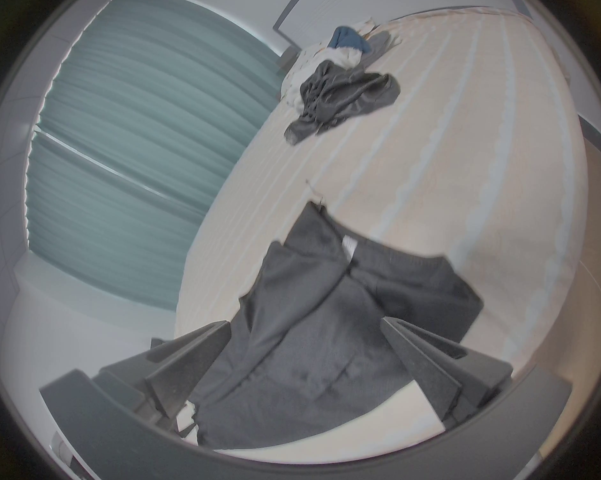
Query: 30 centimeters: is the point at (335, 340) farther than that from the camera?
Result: Nope
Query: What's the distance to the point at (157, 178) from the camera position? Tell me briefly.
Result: The point at (157, 178) is at a depth of 117.1 centimeters.
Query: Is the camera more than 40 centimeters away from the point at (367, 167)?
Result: Nope
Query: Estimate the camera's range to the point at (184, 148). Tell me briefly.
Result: Measured from the camera, the point at (184, 148) is 116.8 centimeters away.
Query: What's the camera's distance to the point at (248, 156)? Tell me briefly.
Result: The depth of the point at (248, 156) is 81.2 centimeters.
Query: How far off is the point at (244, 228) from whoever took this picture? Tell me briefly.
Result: The camera sees the point at (244, 228) at a depth of 42.1 centimeters.
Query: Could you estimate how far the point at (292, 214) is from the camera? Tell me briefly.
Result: The depth of the point at (292, 214) is 27.9 centimeters.
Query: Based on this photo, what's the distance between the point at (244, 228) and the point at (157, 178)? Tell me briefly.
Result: Going straight from the point at (244, 228) to the point at (157, 178) covers 148.4 centimeters.
